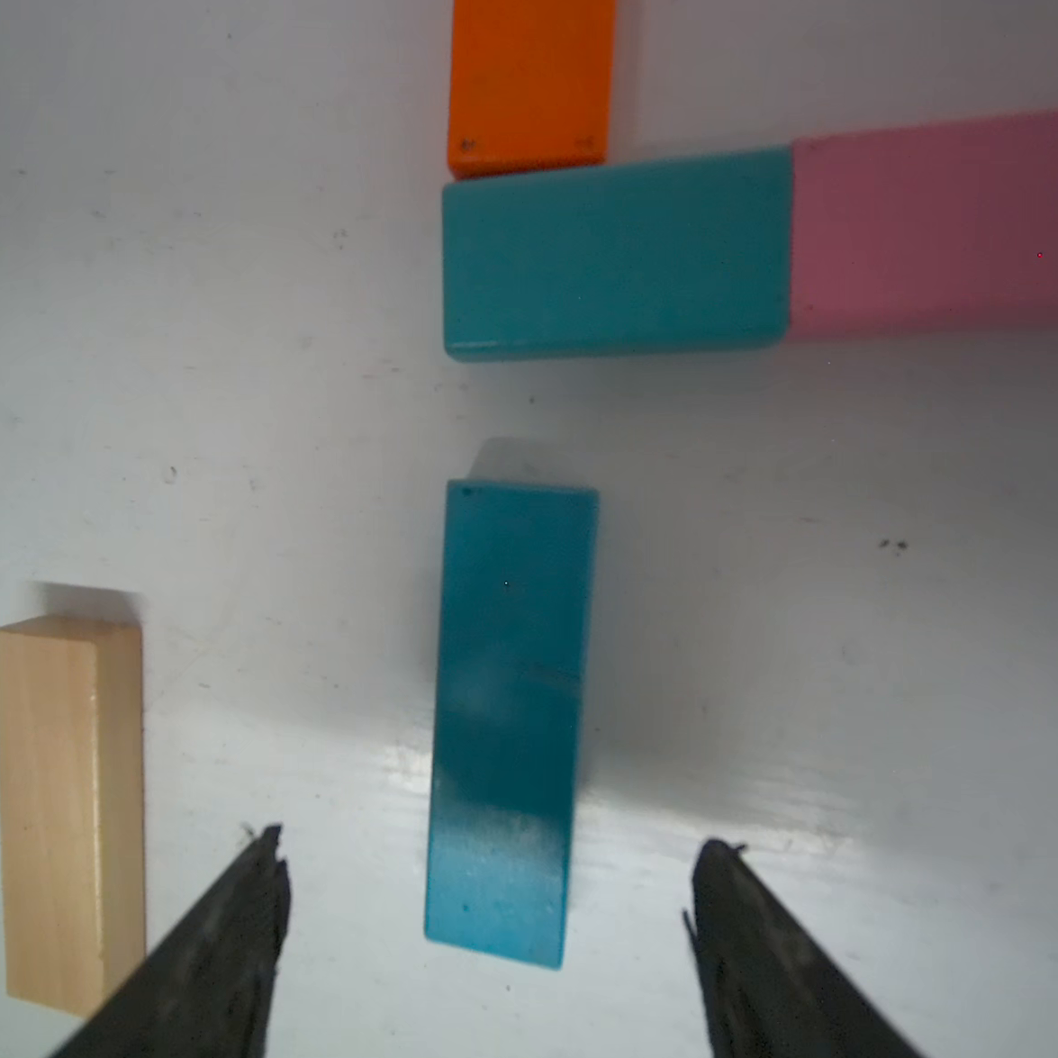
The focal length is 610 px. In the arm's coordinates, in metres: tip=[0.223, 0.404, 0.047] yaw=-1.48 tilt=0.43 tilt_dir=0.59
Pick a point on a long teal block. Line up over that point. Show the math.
Long teal block: at (503, 692)
Where the gripper would land: (525, 796)
Error right in the picture ≈ -0.004 m
Error up in the picture ≈ 0.018 m
Picture right, in the arm's axes = (cos(yaw), sin(yaw)) = (cos(-1.48), sin(-1.48)) = (0.091, -0.996)
Picture up, in the arm's axes = (-sin(yaw), cos(yaw)) = (0.996, 0.091)
Move = error right * picture right + error up * picture up = -0.004 * (0.091, -0.996) + 0.018 * (0.996, 0.091) = (0.018, 0.006) m
Goal = tip + move = (0.223, 0.404) + (0.018, 0.006) = (0.241, 0.410) m
Length of the move = sqrt(0.018^2 + 0.006^2) = 0.019 m
Lined up before moving (within 0.02 m)? 0.019 < 0.02, so yes
